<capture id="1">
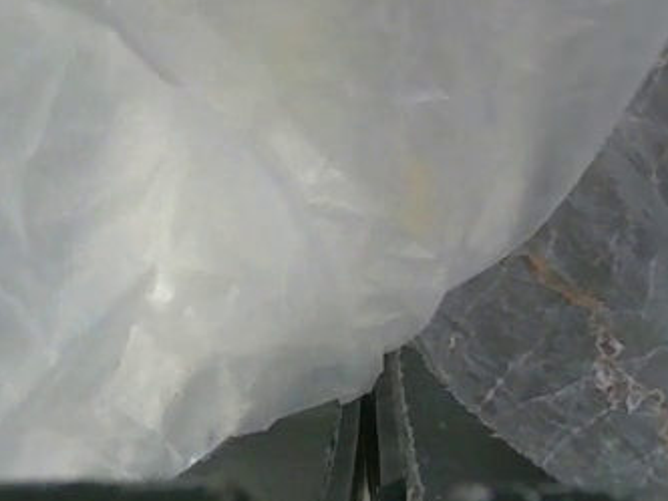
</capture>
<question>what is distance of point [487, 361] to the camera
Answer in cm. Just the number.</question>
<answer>16.6</answer>
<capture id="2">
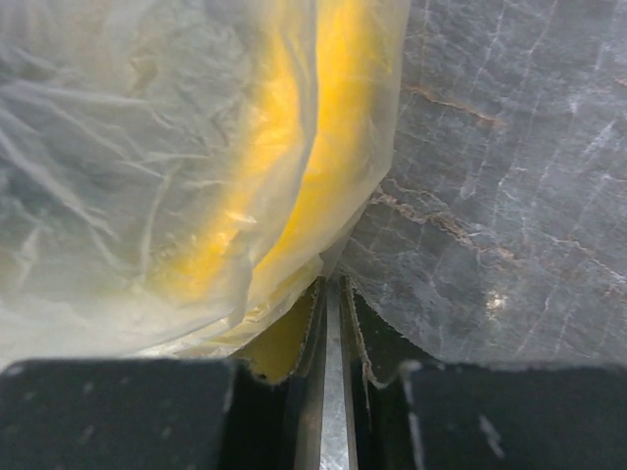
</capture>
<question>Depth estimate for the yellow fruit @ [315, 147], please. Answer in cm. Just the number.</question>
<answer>15.3</answer>
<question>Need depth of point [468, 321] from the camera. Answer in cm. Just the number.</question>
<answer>14.1</answer>
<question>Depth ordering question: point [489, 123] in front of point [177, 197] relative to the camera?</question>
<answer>Yes.</answer>
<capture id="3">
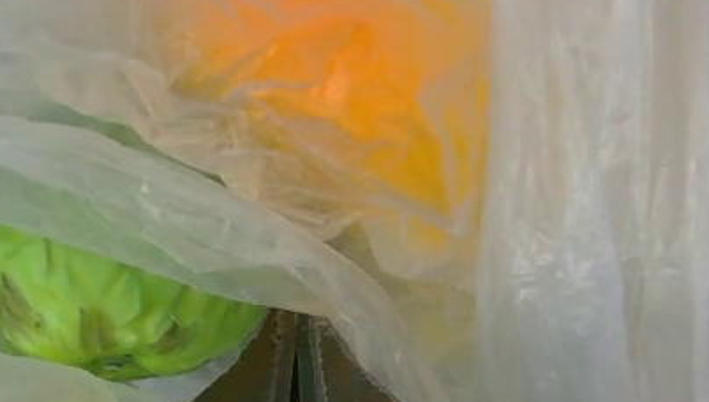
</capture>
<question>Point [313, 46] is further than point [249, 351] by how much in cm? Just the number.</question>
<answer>5.7</answer>
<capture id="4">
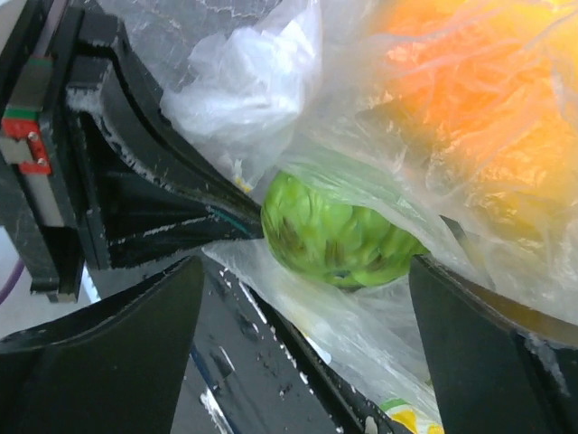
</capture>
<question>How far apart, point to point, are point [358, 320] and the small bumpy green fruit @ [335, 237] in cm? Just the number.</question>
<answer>6.1</answer>
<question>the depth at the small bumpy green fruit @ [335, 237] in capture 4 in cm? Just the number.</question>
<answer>15.4</answer>
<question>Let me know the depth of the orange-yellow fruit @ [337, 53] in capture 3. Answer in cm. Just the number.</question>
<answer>16.8</answer>
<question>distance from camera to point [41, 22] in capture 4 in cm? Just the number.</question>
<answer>13.1</answer>
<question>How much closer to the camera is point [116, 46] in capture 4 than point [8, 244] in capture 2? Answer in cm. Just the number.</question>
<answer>5.1</answer>
